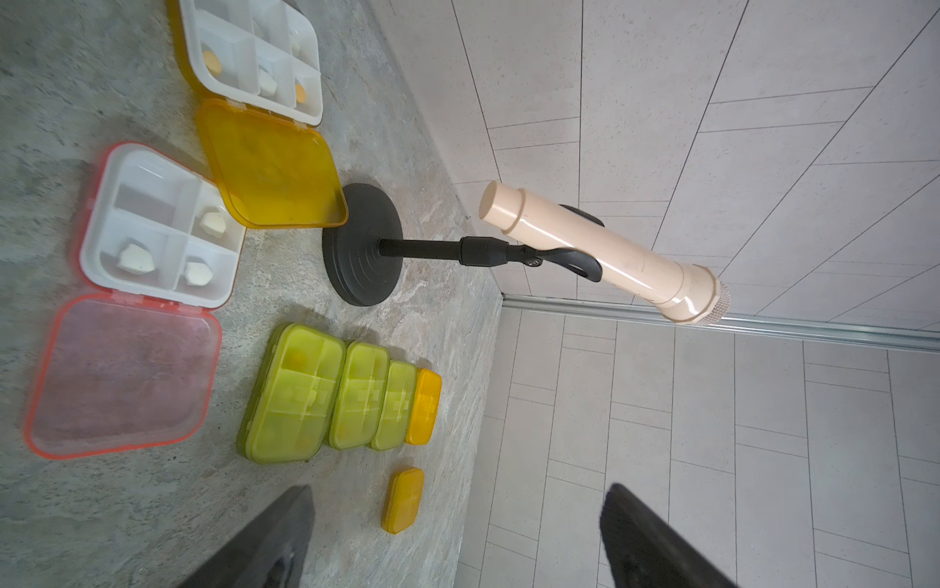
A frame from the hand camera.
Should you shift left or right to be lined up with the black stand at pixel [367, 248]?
Left.
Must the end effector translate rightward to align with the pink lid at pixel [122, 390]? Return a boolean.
False
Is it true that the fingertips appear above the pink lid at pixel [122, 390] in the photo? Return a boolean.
False.
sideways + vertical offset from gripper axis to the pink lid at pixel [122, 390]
0.170 meters to the left; 0.022 meters down.
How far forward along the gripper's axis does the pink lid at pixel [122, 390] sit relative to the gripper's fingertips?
0.069 meters.
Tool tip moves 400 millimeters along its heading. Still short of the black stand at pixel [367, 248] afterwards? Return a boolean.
False
